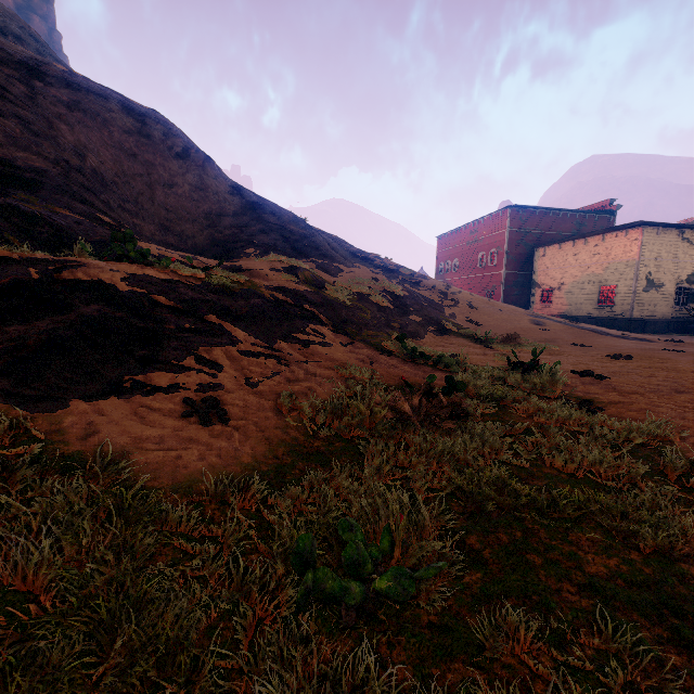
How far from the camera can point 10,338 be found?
9.76 feet

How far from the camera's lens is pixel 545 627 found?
1.47 m

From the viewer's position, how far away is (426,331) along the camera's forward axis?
39.0 ft

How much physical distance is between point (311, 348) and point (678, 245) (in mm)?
29873

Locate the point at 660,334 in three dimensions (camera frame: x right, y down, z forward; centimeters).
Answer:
(2126, -84, 2350)

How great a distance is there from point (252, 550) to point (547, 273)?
3555 centimetres

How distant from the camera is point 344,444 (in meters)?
3.21

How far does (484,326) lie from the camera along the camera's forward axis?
15.6 m

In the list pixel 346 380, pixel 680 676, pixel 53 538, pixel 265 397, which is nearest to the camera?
pixel 680 676

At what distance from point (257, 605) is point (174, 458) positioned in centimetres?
132

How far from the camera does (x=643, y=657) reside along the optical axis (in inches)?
50.9

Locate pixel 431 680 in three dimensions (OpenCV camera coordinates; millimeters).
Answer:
(304, 1206, 1255)

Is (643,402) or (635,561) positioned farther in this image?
(643,402)

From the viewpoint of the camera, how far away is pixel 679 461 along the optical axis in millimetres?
2873

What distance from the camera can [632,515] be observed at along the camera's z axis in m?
2.26

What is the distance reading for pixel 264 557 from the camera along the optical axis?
5.85 ft

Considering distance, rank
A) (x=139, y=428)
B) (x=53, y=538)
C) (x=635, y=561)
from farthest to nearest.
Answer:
(x=139, y=428) → (x=635, y=561) → (x=53, y=538)

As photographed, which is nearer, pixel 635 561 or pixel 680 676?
pixel 680 676

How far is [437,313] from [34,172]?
13301mm

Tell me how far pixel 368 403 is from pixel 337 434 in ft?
1.70

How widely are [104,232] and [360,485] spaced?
7.87 metres

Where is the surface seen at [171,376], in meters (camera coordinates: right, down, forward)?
(-1.78, 0.30, 3.52)

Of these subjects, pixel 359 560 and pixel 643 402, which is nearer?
pixel 359 560
